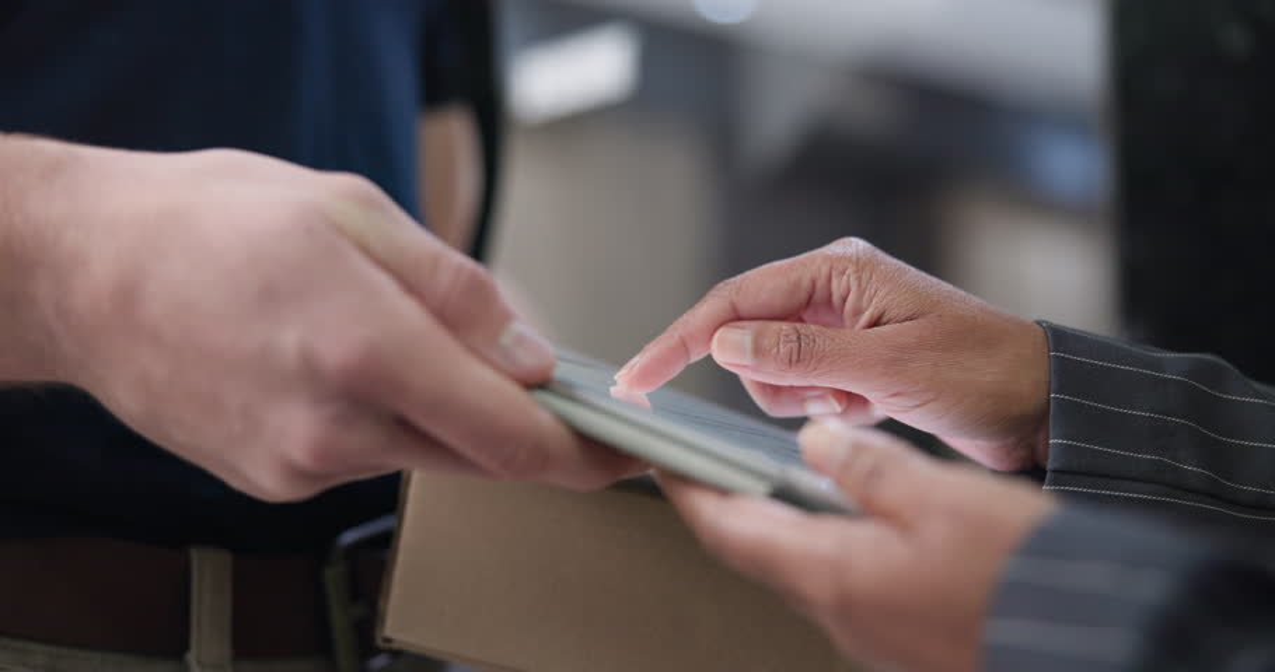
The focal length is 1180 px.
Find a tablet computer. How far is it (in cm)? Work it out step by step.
Location: (688, 436)
Edge pixels: (534, 388), (853, 508)
Size in pixels = sqrt((853 - 534)^2 + (508 - 388)^2) = 341 px
True size ≈ 15.5 cm
Distance = focal length * true size / size in pixels = 1180 * 15.5 / 341 = 53.6 cm
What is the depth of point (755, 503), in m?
0.516
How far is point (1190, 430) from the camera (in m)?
0.797
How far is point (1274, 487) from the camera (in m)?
0.794
